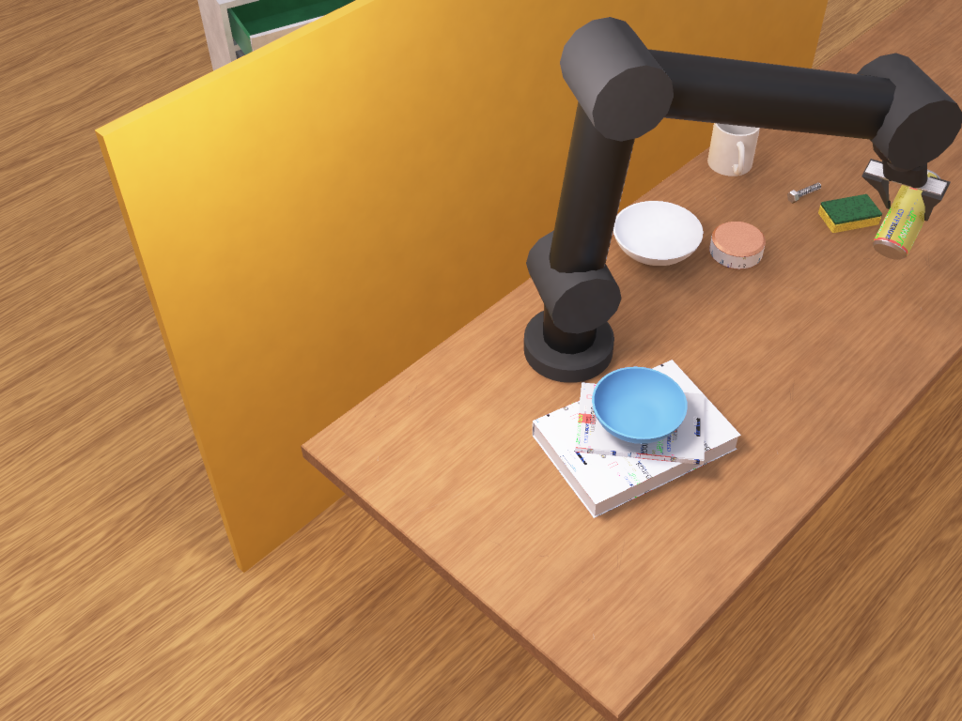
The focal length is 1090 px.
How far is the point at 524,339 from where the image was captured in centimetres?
161.2

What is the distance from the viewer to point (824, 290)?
5.641 feet

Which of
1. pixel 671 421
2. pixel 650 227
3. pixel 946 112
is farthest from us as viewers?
pixel 650 227

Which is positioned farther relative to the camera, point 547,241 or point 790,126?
point 547,241

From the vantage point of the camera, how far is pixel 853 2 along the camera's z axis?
11.782 ft

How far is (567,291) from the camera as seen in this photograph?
146.2 centimetres

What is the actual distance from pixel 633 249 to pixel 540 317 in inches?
9.71

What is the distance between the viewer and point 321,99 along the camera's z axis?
1.635m

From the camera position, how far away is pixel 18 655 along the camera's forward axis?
2.039 meters

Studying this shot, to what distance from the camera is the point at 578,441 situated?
1468 mm

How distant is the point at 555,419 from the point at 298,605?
845mm

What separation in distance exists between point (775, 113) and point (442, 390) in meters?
0.599

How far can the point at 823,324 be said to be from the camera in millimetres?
1669

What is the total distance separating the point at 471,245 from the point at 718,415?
0.778 m

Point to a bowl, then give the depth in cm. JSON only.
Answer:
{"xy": [639, 405], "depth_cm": 150.5}

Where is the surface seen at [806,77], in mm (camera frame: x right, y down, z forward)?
(394, -343, 1323)

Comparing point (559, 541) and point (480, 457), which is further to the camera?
point (480, 457)

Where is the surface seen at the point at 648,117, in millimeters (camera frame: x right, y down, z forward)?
(198, -286, 1289)

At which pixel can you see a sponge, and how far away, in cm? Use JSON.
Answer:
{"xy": [849, 213], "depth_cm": 180.6}
